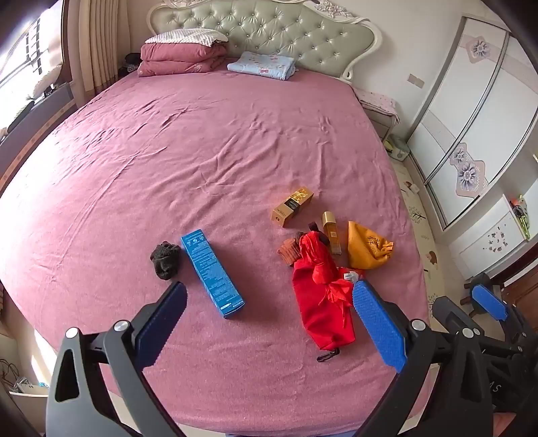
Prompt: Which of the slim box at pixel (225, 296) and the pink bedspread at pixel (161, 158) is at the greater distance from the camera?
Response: pink bedspread

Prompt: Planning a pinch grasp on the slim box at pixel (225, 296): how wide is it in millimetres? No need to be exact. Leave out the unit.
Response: 46

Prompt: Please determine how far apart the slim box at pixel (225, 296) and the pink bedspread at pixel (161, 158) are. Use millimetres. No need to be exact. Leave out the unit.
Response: 482

